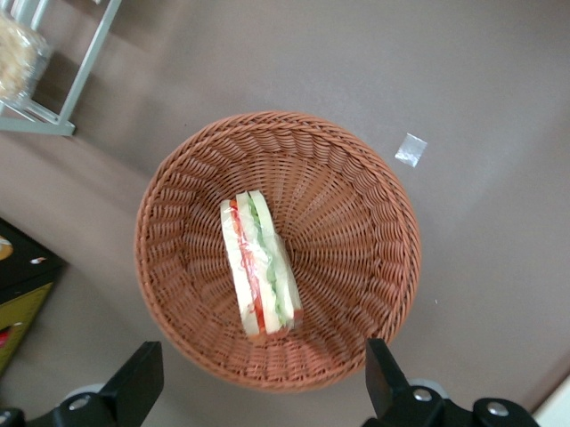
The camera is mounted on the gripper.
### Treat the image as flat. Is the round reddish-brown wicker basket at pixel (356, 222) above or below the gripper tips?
In the image, the round reddish-brown wicker basket at pixel (356, 222) is above the gripper tips.

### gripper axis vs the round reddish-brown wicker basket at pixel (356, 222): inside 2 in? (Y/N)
N

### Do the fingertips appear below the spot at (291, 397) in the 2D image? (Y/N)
N.

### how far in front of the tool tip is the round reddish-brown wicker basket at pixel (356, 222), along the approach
8.8 in ahead.

